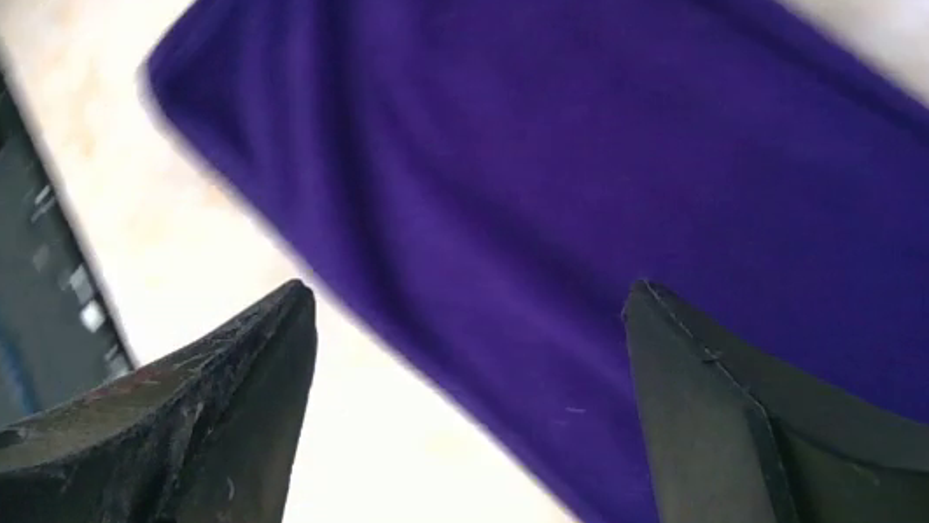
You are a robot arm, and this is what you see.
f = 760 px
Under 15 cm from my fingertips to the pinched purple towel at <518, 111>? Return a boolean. True
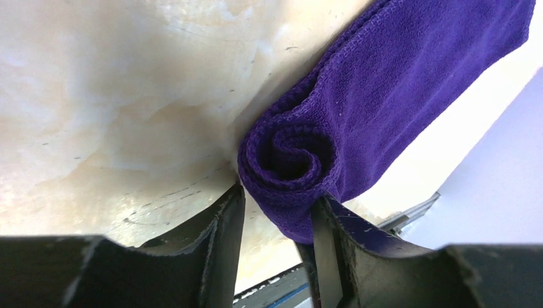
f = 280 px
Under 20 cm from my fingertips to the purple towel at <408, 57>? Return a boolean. True
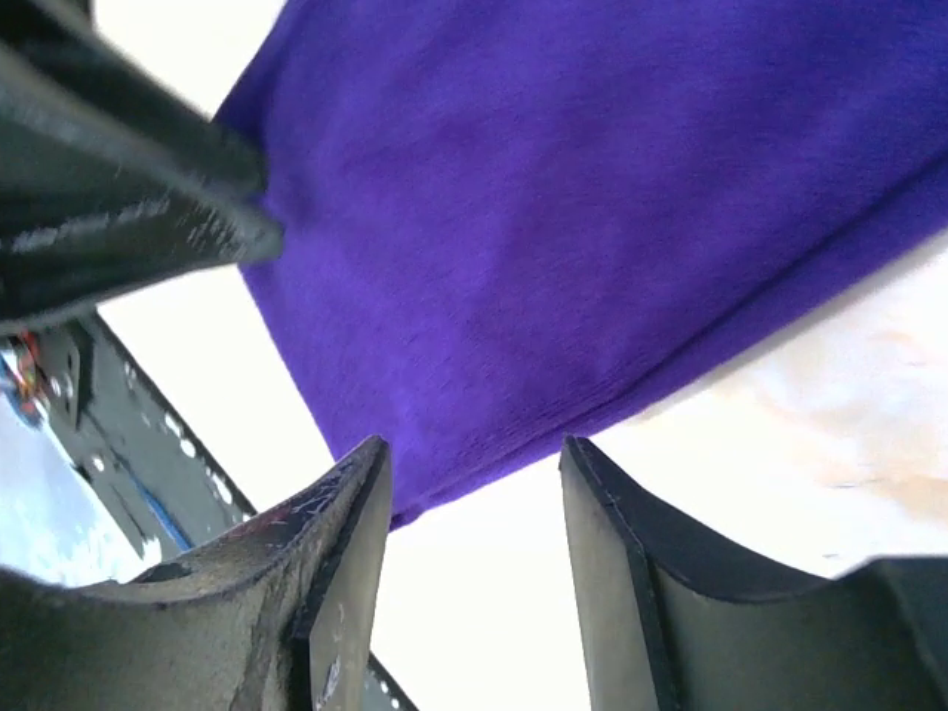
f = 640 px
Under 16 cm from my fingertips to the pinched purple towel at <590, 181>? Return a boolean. True
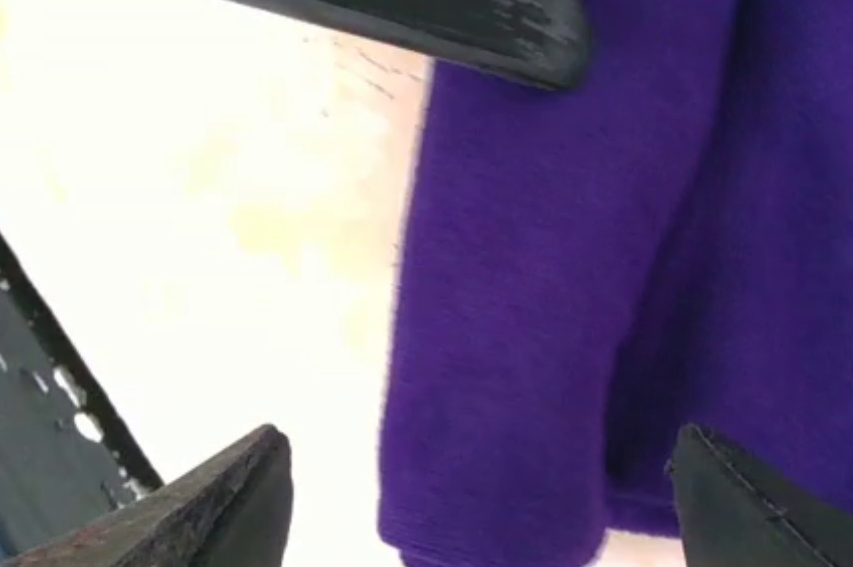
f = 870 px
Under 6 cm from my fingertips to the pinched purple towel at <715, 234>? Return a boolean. False
